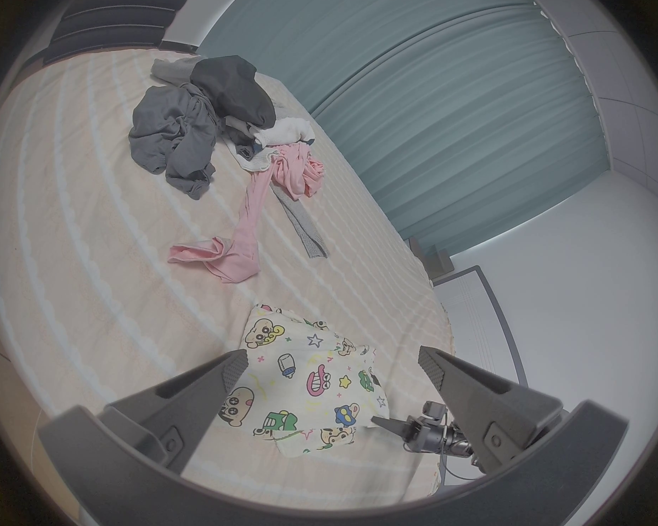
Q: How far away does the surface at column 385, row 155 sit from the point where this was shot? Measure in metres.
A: Approximately 1.24 m.
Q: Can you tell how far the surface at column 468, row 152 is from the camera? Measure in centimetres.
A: It's about 102 cm away.
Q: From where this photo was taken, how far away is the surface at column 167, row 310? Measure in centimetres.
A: It's about 18 cm away.
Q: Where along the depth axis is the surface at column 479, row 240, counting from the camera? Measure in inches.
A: About 55 in from the camera.
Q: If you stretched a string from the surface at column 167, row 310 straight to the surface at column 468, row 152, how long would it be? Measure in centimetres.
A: About 173 cm apart.
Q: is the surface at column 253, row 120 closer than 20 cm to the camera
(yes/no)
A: No
